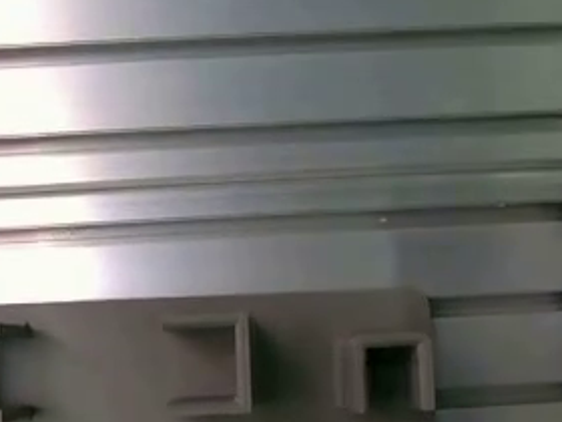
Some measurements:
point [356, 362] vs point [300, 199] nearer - Point [356, 362].
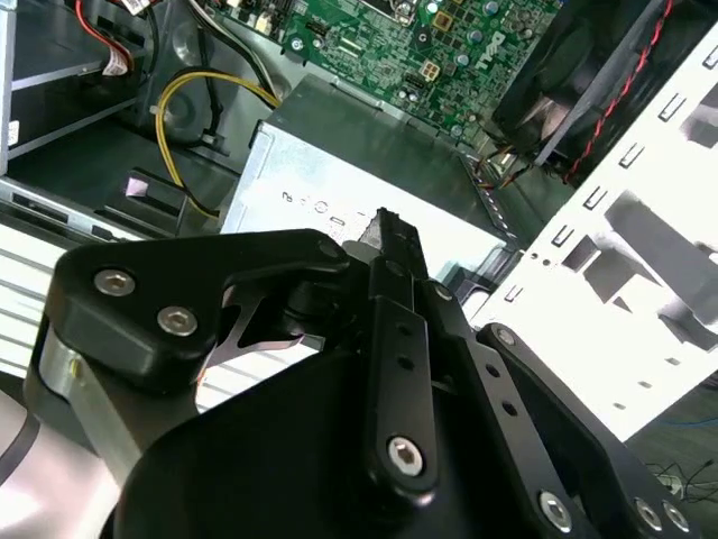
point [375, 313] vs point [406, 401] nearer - Point [406, 401].
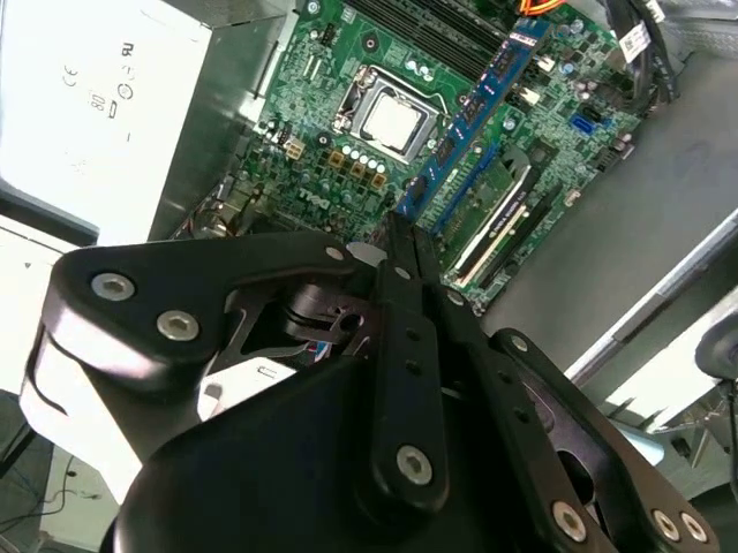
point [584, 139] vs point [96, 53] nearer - Point [96, 53].
